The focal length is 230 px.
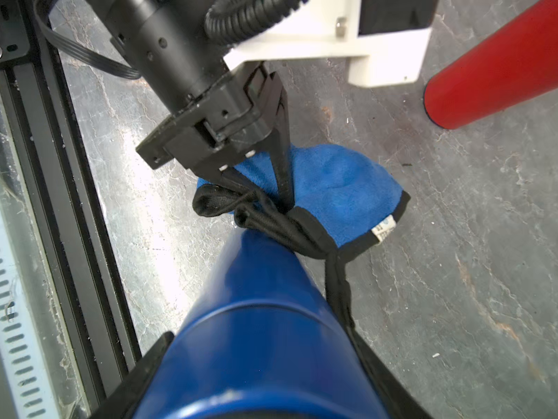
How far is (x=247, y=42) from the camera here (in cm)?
10.3

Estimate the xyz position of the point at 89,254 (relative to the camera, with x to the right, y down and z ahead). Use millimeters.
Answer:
(-210, 46, 240)

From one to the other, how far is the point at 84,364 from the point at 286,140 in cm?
30.4

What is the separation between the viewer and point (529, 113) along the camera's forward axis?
0.31m

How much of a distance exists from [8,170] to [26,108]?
2.58 inches

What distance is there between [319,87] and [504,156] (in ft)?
0.78

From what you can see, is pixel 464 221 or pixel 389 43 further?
pixel 464 221

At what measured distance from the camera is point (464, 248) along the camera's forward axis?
29.9 centimetres

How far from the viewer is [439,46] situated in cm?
29.8

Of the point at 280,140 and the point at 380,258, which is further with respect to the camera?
the point at 380,258

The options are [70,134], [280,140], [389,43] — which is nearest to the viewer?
[389,43]

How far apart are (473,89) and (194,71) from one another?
0.26m

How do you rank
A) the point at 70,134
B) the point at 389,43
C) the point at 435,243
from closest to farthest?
the point at 389,43 → the point at 70,134 → the point at 435,243

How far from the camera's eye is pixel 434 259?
29.4 cm

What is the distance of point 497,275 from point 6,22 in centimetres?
60.6

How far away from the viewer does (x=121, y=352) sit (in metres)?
0.25

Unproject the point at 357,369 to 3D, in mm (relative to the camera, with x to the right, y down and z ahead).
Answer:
(22, 42, 68)

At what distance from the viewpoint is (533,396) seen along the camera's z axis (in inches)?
12.20

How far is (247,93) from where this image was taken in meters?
0.10

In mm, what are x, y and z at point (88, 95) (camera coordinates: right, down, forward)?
(-210, -117, 239)

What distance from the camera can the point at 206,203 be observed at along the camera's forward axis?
6.61 inches

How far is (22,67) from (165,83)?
0.861ft

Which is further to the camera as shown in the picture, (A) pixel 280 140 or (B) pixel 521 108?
(B) pixel 521 108
